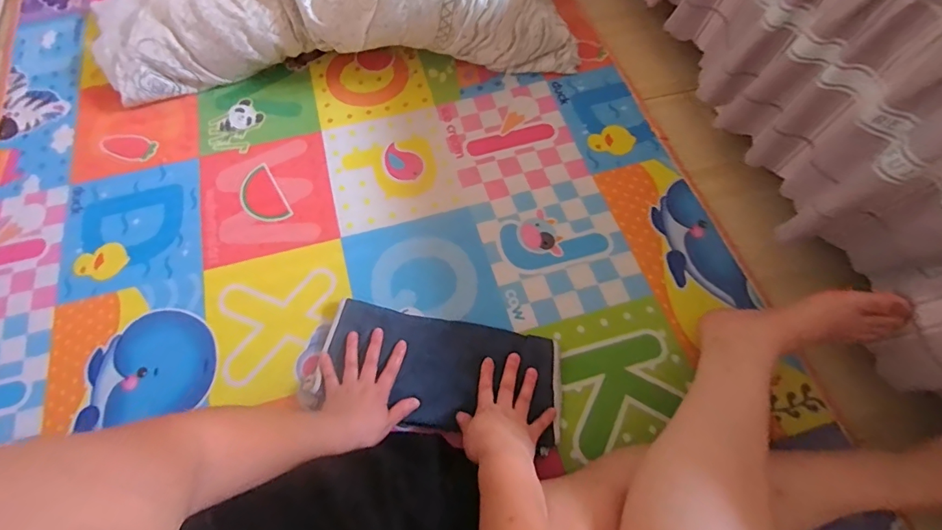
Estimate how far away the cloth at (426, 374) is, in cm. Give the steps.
Edges: (323, 350), (559, 397)
Physical span: about 32.2 cm
Apparent span = sqrt((559 - 323)^2 + (397 - 350)^2) = 241 px
Focal length: about 480 px
Distance = focal length * physical span / apparent span = 480 * 32.2 / 241 = 64.1 cm
